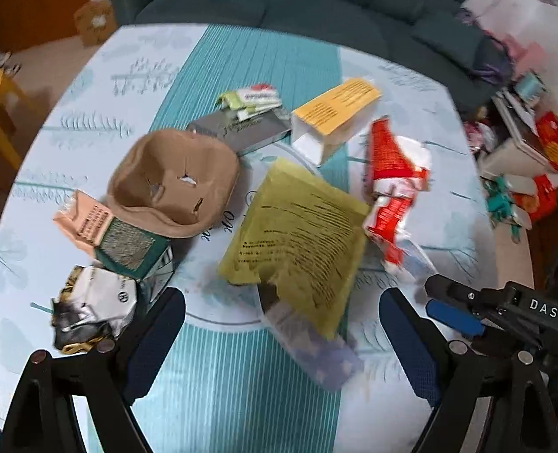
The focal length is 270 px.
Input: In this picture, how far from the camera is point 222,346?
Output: 0.201 metres
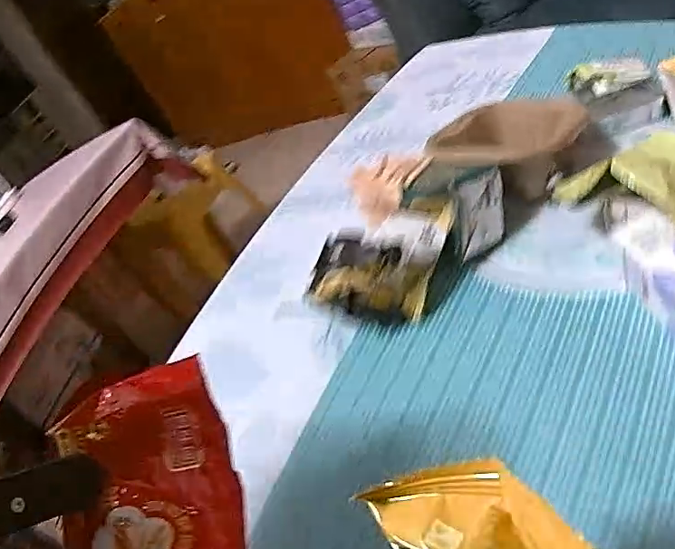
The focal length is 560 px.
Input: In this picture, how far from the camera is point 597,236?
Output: 0.309 metres
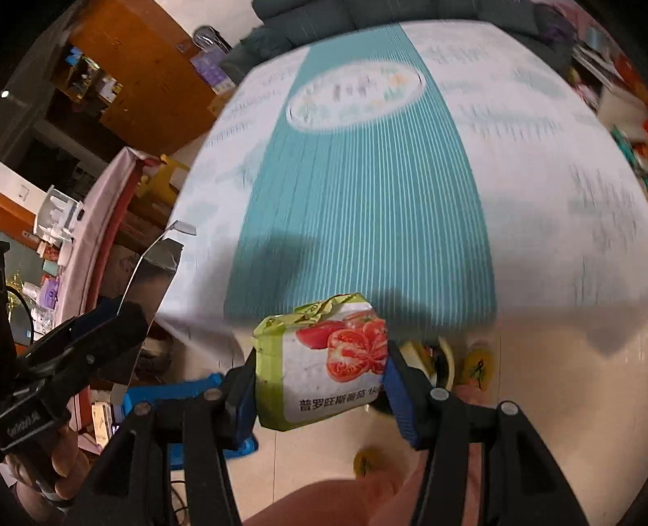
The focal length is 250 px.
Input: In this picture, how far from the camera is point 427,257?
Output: 0.169 metres
